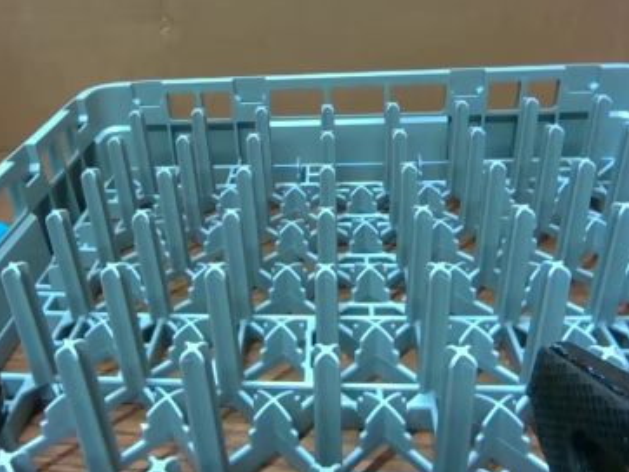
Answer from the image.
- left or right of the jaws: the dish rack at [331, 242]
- right
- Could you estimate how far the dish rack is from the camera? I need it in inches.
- 16 in
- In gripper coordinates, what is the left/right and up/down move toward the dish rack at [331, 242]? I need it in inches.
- right: 2 in; down: 6 in
